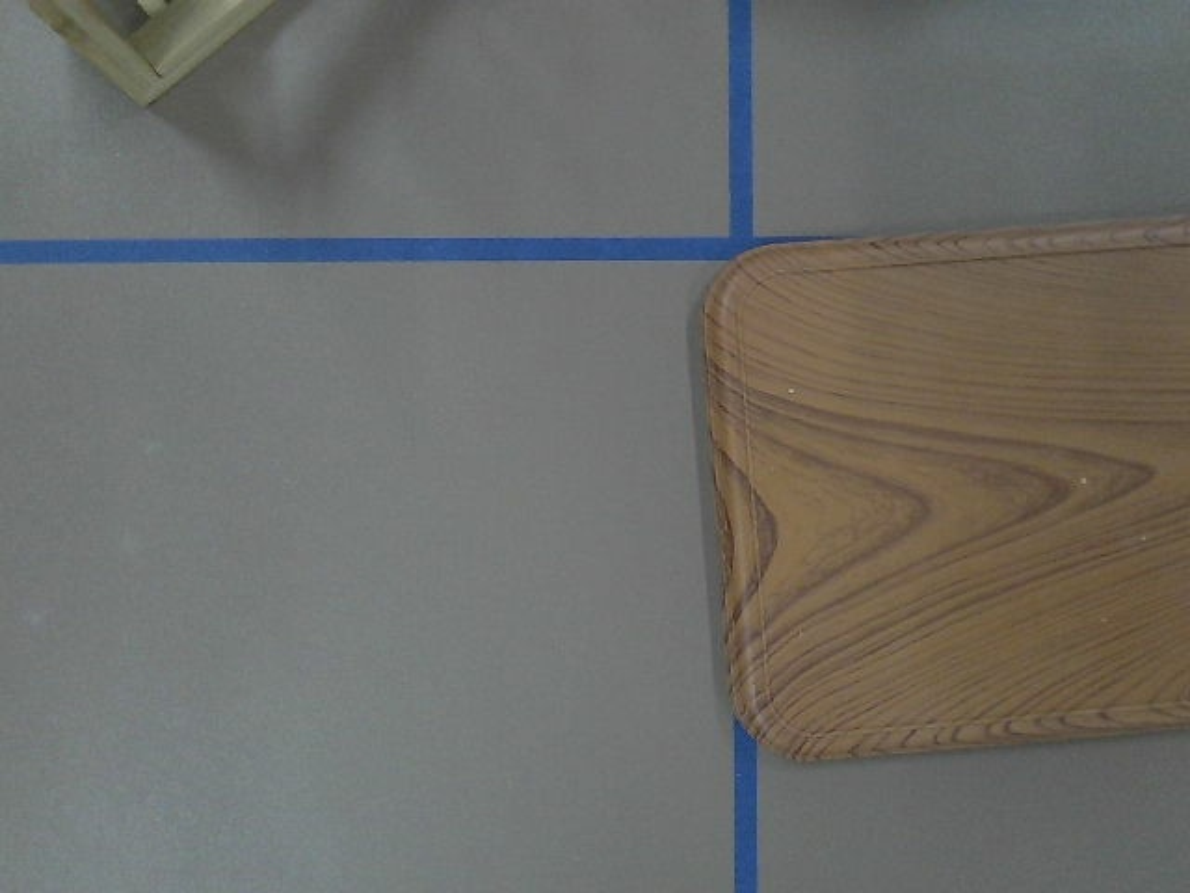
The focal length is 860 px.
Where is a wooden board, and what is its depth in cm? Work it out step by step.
Pixel: (952, 413)
Endpoints: (943, 236), (978, 745)
Apparent size = √((978 − 943)² + (745 − 236)²) = 510 px
Actual size ≈ 21.2 cm
Depth = focal length × actual size ÷ apparent size = 860 × 21.2 ÷ 510 = 35.7 cm
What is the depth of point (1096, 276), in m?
0.361
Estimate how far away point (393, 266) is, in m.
0.368
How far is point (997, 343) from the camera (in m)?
0.360
